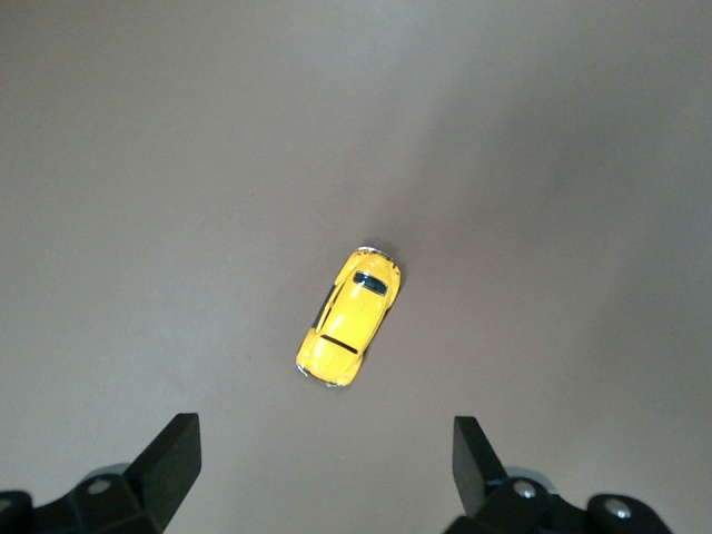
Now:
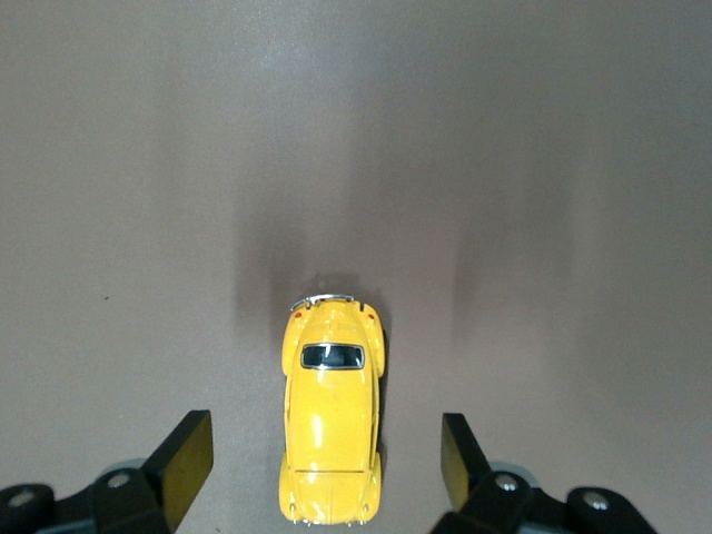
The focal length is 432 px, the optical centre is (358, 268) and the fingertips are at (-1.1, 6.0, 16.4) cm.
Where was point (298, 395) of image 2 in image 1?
[342, 295]
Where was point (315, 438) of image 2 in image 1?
[339, 323]
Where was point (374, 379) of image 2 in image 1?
[384, 308]
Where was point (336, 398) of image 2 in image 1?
[360, 307]
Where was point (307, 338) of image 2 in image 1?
[359, 268]
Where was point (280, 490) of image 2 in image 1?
[302, 346]
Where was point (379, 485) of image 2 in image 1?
[357, 369]
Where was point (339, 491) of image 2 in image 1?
[335, 360]
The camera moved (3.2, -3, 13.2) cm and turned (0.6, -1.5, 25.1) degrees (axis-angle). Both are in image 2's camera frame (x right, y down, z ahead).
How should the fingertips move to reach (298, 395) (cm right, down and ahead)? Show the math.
Match in image 1: (342, 295)
Lens distortion: small
Without the rotation = (342, 295) rotated by (-0.6, 1.5, -25.1) degrees = (367, 301)
Parallax in y = 301 − 395 = -94 px
Pixels from centre = 301 − 268 = 33 px
Depth = (focal length × move down − pixels from centre × move ahead) / parallax = (432 × (-3) − 33 × 13.2) / (-94) = (-1296 − 435.6) / (-94) = -1731.6 / (-94) = 18.4 cm
Right of the camera = (x − centre x) × depth / focal length = (298 − 358) × 18.4 / 432 = -2.6 cm
Down from the camera = (y − centre y) × depth / focal length = (395 − 268) × 18.4 / 432 = 5.4 cm
From the fingertips = (right, down, depth) − fingertips = (-2.6, 5.4, 18.4) − (-1.1, 6.0, 16.4) = (-1.5, -0.6, 2.0) cm
Between the fingers? no
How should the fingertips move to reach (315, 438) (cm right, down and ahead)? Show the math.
Match in image 1: (339, 323)
Lens distortion: small
Without the rotation = (339, 323) rotated by (-0.6, 1.5, -25.1) degrees = (376, 328)
Parallax in y = 328 − 438 = -110 px
Pixels from centre = 328 − 268 = 60 px
Depth = (focal length × move down − pixels from centre × move ahead) / parallax = (432 × (-3) − 60 × 13.2) / (-110) = (-1296 − 792) / (-110) = -2088 / (-110) = 19.0 cm
Right of the camera = (x − centre x) × depth / focal length = (315 − 358) × 19.0 / 432 = -1.9 cm
Down from the camera = (y − centre y) × depth / focal length = (438 − 268) × 19.0 / 432 = 7.5 cm
From the fingertips = (right, down, depth) − fingertips = (-1.9, 7.5, 19.0) − (-1.1, 6.0, 16.4) = (-0.8, 1.5, 2.6) cm
Between the fingers? no
